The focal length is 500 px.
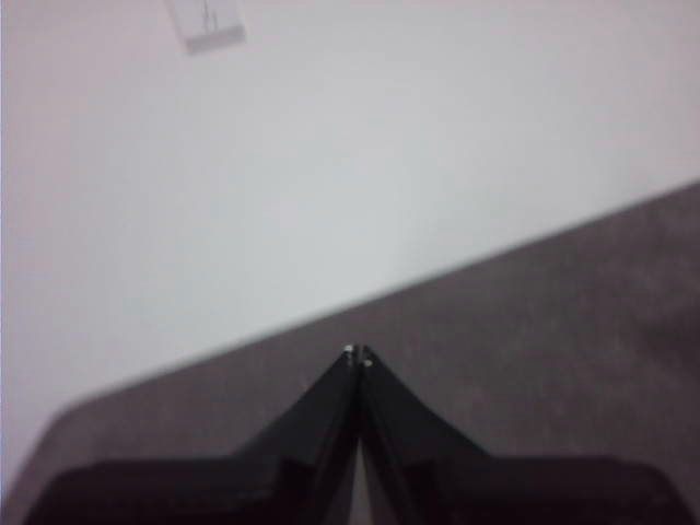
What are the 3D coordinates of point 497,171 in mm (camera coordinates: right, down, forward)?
(250, -165, 893)

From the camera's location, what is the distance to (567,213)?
955mm

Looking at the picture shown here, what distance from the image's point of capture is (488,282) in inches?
32.40

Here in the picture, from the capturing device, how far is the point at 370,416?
0.10 metres

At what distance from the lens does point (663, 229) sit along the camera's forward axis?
2.760ft

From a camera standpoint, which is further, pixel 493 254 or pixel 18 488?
pixel 493 254

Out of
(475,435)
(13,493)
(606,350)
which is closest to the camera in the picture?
(475,435)

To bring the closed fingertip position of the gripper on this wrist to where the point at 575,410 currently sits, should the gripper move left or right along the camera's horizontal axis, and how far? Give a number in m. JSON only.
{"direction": "right", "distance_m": 0.215}

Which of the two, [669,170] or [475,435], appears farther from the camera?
[669,170]

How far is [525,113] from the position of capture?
2.883 ft

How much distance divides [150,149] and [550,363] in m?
0.62

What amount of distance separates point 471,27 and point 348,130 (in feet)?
0.87

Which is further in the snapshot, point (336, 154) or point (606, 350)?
point (336, 154)

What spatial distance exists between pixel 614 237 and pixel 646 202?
0.19 m

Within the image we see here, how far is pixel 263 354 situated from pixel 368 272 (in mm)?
229

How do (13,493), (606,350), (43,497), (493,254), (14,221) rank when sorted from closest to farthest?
(43,497)
(606,350)
(13,493)
(14,221)
(493,254)

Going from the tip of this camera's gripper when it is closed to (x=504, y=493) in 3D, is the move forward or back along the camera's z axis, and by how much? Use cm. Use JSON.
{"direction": "back", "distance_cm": 8.0}

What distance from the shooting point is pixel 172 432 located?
0.65 meters

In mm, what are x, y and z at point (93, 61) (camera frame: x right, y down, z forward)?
(-367, -280, 692)

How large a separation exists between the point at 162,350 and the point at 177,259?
154 mm

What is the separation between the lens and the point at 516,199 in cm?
91.9

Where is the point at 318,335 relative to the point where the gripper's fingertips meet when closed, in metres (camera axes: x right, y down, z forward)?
(-0.063, 0.089, 0.667)

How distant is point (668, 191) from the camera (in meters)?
0.99

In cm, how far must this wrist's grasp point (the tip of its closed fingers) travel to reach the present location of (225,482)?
8.0

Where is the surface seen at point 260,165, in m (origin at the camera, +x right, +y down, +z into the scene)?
(-0.153, -0.154, 0.782)

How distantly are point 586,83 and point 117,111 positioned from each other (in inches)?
30.77

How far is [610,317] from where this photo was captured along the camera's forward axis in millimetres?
631
